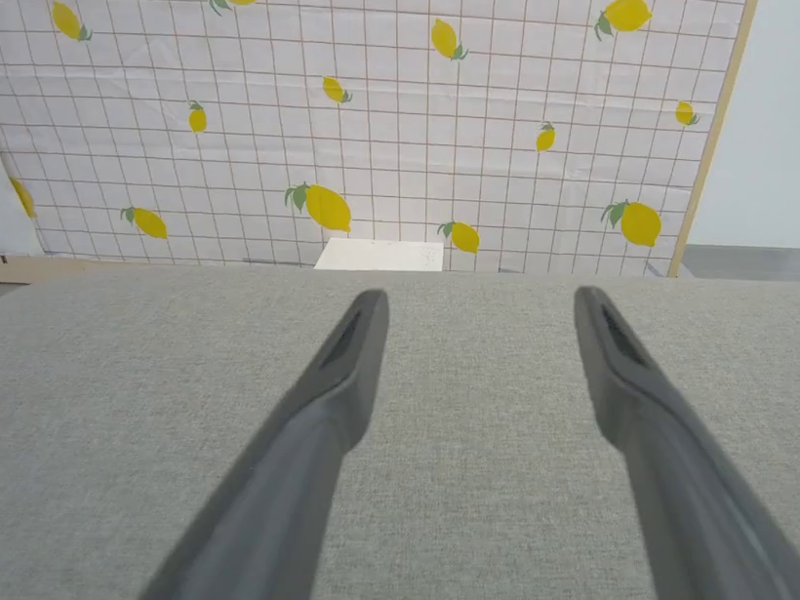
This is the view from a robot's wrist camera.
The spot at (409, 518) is 0.0 cm above the work surface.
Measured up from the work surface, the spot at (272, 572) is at 13.0 cm.
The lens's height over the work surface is 19.0 cm.
